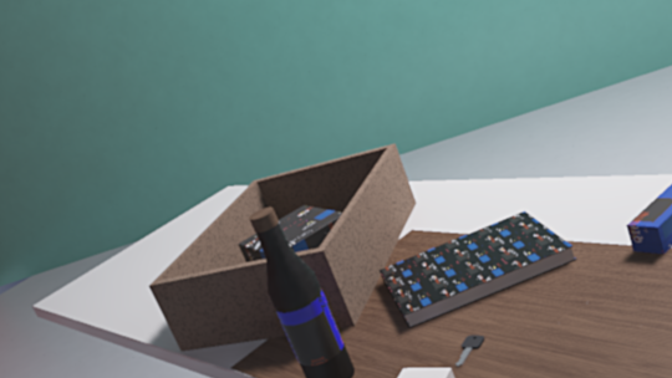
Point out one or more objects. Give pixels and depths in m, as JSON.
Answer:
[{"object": "bottle", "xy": [303, 308], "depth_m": 0.856}, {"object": "book", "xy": [474, 267], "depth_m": 1.004}, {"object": "key", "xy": [469, 347], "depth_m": 0.866}]

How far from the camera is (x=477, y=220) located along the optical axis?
1.196 m

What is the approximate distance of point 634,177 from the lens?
44.75 inches

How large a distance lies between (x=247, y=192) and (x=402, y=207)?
0.994ft

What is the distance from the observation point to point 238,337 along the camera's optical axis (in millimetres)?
1094

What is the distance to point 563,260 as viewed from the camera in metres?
0.969

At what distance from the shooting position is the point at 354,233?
42.67 inches

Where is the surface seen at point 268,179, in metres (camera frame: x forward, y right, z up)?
(1.428, -0.131, 0.018)

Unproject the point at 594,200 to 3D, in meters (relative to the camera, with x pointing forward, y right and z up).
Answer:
(1.111, 0.380, -0.018)

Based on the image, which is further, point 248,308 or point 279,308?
point 248,308

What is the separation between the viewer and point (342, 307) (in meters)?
1.012

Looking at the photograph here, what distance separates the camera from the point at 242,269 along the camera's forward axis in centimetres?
103.9

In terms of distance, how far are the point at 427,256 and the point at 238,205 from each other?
1.375 ft

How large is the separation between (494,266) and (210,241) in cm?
50.1

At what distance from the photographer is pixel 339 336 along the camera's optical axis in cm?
89.3

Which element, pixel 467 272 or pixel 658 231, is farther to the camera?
pixel 467 272

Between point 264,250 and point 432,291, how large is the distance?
25.6cm

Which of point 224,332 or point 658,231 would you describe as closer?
point 658,231
